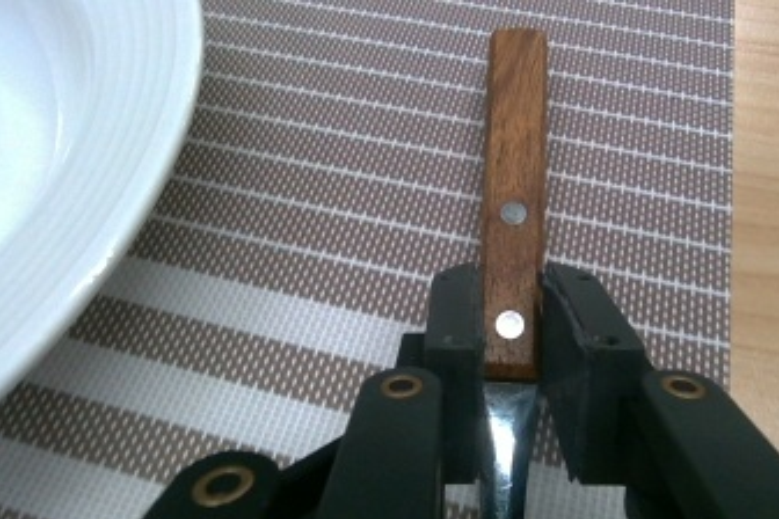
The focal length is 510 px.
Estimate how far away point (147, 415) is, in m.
0.105
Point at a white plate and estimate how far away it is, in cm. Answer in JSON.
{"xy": [86, 63], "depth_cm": 11.9}
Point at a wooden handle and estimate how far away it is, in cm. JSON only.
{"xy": [513, 198], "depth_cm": 10.1}
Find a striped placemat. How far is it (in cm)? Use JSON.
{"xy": [258, 304], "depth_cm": 11.7}
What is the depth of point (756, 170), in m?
0.135
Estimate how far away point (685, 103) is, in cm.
14.5
